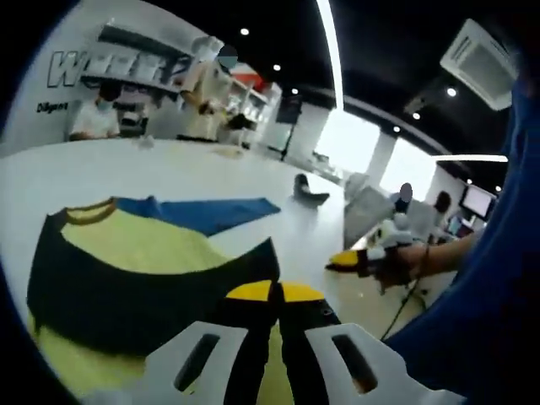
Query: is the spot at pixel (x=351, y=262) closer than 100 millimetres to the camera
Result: No
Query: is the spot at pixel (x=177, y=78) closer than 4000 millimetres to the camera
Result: Yes
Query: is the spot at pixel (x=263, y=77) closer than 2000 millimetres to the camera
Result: No
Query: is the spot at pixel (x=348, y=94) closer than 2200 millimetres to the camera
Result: No
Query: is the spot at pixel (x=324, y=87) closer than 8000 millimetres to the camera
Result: Yes
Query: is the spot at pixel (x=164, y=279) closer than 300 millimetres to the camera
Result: Yes
